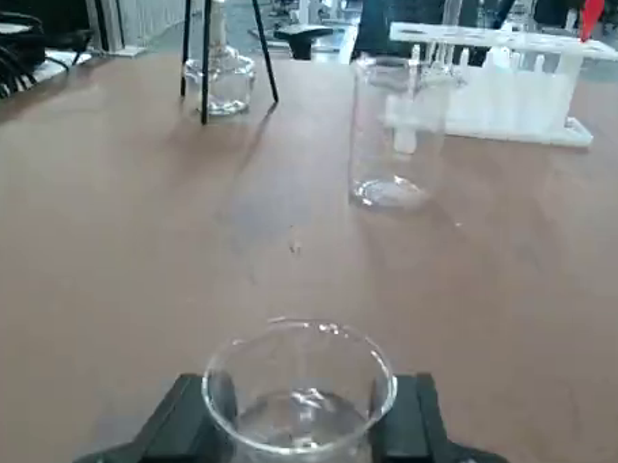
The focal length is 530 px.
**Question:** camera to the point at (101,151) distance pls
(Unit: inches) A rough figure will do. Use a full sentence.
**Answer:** Relative to the camera, the point at (101,151) sits at a depth of 19 inches.

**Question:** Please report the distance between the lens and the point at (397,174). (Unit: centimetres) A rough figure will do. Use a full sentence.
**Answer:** The point at (397,174) sits 39 centimetres from the camera.

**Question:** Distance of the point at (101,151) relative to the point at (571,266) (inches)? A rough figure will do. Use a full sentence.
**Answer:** In the real scene, the point at (571,266) and the point at (101,151) are separated by 16 inches, point to point.

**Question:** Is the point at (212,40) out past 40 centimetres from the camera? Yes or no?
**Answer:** Yes

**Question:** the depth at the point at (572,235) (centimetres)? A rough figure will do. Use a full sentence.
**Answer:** In camera coordinates, the point at (572,235) has a depth of 37 centimetres.

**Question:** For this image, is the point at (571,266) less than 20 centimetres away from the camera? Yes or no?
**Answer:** No

